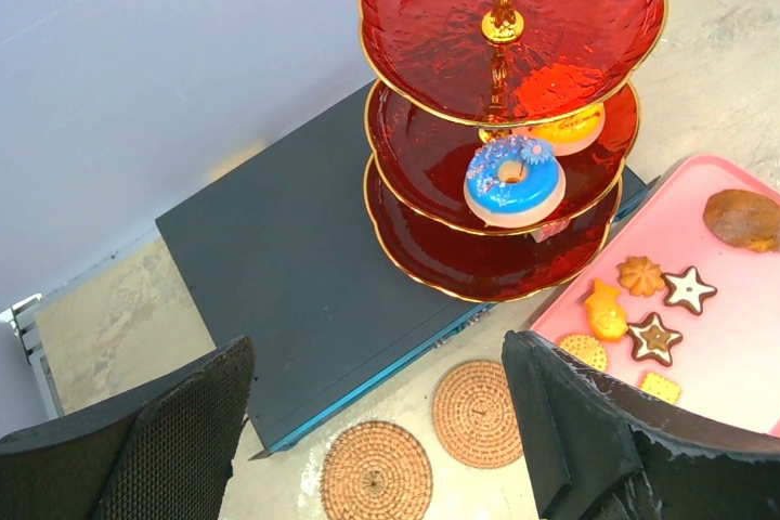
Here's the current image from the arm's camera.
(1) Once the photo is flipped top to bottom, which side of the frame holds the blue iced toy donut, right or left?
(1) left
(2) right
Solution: (2) right
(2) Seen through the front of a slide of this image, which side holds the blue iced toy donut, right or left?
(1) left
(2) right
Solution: (2) right
